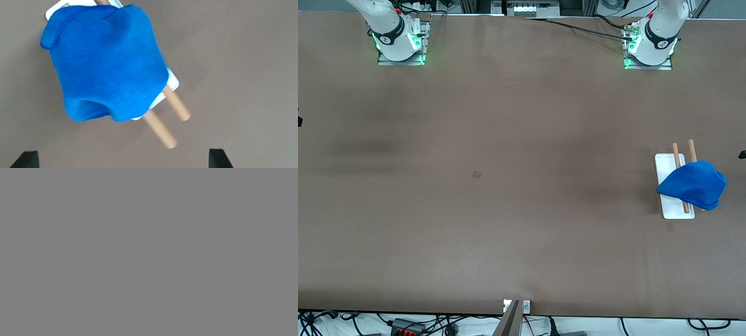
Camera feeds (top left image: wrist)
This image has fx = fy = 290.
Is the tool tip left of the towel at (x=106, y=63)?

No

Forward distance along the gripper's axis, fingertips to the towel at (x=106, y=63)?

14.1 centimeters

